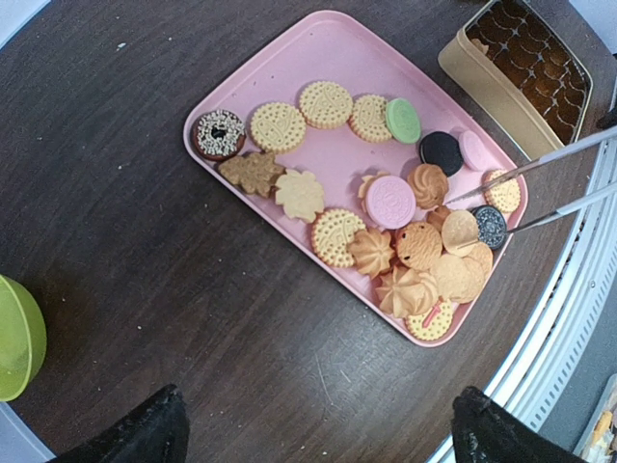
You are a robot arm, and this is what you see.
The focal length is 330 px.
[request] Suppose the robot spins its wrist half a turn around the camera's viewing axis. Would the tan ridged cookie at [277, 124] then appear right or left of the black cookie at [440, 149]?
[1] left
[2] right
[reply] 2
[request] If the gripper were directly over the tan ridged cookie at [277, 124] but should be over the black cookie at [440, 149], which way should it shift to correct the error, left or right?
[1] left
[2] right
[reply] 2
